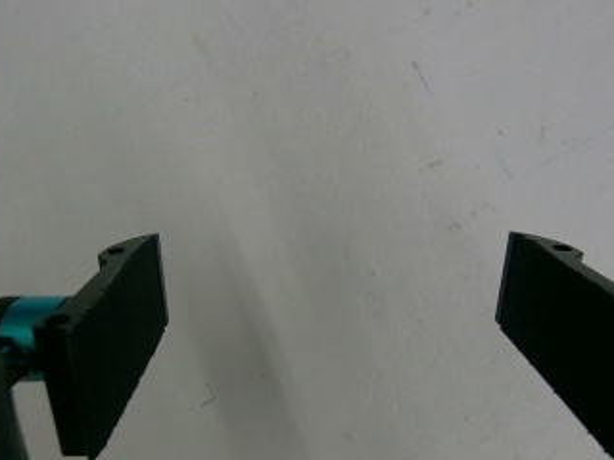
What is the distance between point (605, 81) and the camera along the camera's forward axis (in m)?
0.199

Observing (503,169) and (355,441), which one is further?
(503,169)

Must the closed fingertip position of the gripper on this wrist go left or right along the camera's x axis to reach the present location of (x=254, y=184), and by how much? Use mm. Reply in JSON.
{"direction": "left", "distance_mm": 25}

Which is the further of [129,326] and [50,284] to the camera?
[50,284]

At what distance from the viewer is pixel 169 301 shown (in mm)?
155

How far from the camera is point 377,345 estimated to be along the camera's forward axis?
16.5 cm

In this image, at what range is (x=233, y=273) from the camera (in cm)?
16.0

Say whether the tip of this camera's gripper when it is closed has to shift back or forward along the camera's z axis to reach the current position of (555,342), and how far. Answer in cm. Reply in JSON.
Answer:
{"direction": "back", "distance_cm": 2.8}

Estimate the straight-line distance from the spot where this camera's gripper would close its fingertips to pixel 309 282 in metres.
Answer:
0.054

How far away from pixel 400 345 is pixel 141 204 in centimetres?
11.5

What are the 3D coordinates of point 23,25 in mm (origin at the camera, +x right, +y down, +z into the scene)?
(-114, -82, 161)

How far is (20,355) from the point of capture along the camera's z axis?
0.067 m

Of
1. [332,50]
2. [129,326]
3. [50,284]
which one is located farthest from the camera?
[332,50]

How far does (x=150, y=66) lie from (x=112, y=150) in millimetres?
39

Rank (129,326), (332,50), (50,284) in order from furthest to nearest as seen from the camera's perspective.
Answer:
1. (332,50)
2. (50,284)
3. (129,326)

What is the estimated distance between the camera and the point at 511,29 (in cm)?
19.5

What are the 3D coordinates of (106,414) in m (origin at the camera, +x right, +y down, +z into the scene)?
(-0.035, 0.032, 0.070)

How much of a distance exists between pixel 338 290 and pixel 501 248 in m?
0.072

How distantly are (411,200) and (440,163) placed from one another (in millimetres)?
21

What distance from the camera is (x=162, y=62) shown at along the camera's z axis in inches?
6.61

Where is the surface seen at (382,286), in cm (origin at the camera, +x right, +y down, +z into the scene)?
(3.0, 2.3, 16.8)

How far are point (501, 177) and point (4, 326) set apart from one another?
18.2cm

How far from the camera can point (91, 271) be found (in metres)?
0.152

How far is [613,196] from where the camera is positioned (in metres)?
0.190

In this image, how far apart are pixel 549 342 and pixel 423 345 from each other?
0.275ft

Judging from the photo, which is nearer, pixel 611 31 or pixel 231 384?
pixel 231 384

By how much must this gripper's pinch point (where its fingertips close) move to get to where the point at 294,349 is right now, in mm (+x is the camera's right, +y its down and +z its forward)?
(-8, 39, 47)
